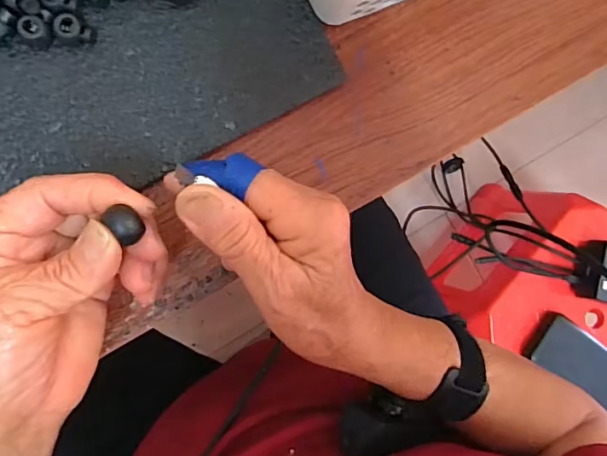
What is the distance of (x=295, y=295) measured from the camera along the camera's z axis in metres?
0.215

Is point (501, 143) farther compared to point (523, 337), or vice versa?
point (501, 143)

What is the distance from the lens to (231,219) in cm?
21.0

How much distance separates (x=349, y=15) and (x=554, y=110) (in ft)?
2.381

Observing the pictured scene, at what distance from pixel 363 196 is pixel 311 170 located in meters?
0.039

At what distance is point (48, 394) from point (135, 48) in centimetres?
20.4

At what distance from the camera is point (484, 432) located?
0.292 metres

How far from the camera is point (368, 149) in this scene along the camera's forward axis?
1.074 feet

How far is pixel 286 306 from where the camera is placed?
0.217m

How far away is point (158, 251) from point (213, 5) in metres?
0.173

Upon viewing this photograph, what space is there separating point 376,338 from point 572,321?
480 mm

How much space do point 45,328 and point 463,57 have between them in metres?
0.298

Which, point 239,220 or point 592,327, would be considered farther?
point 592,327

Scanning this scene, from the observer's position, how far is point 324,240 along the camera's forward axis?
0.708ft

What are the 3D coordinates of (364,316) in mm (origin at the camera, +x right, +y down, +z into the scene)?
(31, 44, 243)

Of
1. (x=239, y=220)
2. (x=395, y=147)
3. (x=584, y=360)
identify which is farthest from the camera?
(x=584, y=360)

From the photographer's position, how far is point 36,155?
299 millimetres

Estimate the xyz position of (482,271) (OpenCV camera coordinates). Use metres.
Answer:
(0.247, 0.061, 0.659)

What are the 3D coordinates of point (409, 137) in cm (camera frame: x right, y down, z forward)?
(7.3, -6.2, 33.2)

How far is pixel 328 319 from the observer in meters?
0.227

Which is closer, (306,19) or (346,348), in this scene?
(346,348)

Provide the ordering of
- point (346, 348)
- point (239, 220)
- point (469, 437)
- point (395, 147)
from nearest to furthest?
point (239, 220), point (346, 348), point (469, 437), point (395, 147)

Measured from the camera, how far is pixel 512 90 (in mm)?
338
